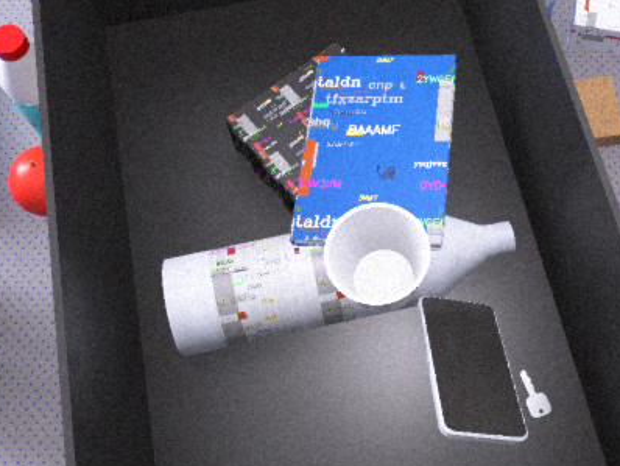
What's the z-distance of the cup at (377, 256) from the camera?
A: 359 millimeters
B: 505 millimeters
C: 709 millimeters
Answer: C: 709 millimeters
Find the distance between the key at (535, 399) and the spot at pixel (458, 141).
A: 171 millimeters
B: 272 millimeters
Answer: B: 272 millimeters
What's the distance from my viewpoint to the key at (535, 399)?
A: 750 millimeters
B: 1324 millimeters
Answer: A: 750 millimeters
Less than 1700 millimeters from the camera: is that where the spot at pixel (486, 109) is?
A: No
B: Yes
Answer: B: Yes
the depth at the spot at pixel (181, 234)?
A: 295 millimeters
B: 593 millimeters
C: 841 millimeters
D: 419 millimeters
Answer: C: 841 millimeters
